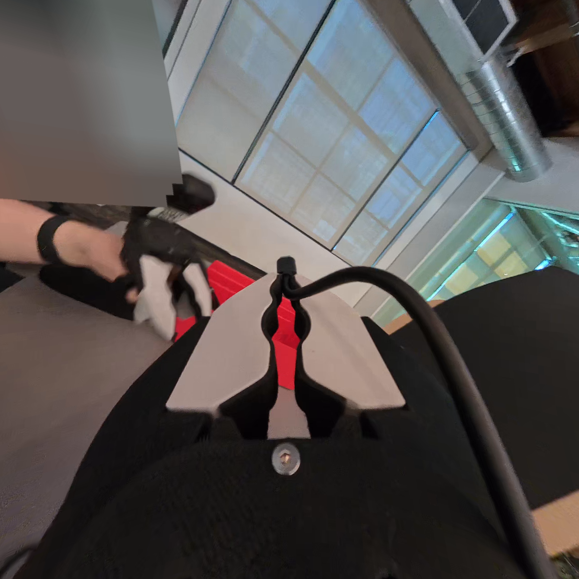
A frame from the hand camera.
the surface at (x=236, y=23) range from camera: 7.1ft
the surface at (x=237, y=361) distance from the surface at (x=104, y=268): 1.0ft
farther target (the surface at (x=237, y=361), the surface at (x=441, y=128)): the surface at (x=441, y=128)
